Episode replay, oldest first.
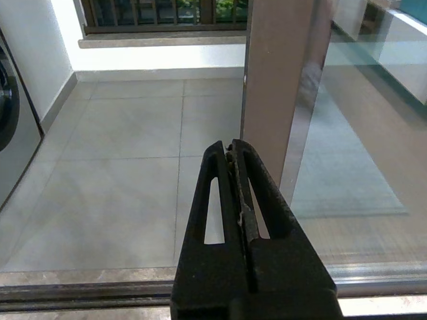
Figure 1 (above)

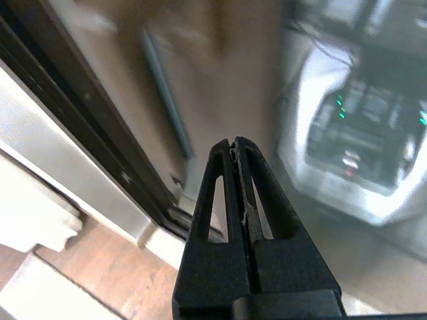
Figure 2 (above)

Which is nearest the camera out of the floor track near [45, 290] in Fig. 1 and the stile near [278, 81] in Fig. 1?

the stile

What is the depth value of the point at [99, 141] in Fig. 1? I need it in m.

1.61 meters

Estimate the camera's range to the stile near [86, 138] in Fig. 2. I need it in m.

0.63 meters

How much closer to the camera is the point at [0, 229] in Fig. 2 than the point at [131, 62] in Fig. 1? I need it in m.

1.05 meters

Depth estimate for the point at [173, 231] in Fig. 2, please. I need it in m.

1.17 meters

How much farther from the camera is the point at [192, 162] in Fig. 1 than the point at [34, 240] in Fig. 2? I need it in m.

0.37 meters

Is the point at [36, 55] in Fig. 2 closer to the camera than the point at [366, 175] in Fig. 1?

yes

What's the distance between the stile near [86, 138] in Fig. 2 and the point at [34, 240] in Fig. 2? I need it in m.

0.71 meters

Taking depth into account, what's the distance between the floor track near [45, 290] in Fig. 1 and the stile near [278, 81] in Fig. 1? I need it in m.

1.02 meters

